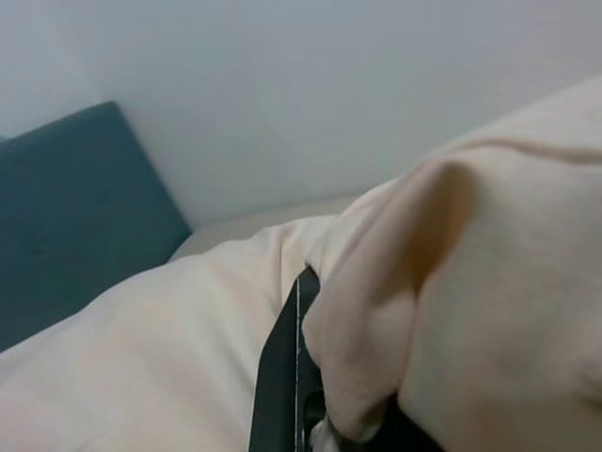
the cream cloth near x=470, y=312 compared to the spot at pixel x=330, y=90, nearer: The cream cloth near x=470, y=312.
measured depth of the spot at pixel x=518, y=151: 62 mm.
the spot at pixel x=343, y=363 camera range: 62 mm.
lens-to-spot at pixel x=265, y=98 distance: 876 mm.
